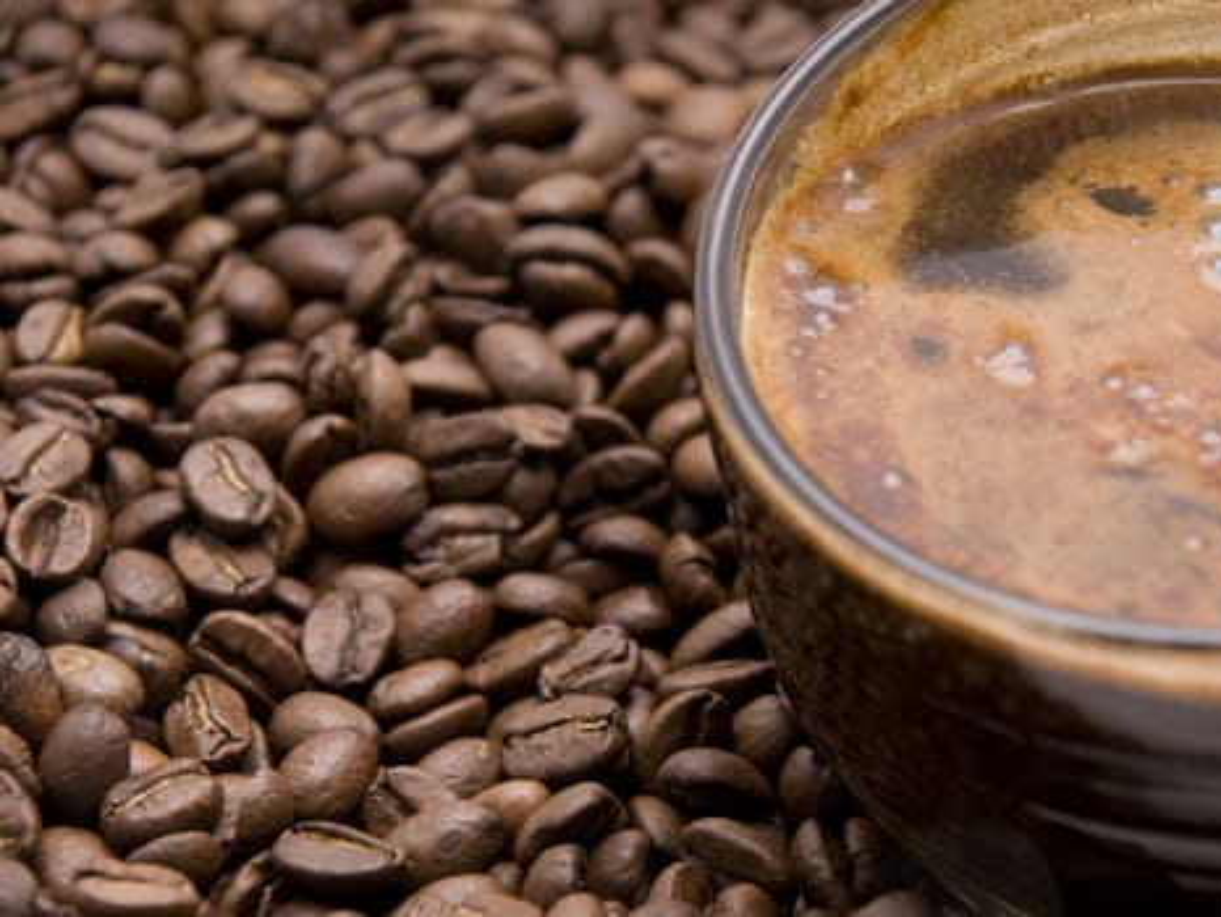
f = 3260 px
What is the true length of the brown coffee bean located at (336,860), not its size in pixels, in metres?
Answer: 0.011 metres
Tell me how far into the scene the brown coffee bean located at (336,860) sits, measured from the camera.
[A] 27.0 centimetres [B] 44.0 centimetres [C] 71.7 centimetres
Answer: A
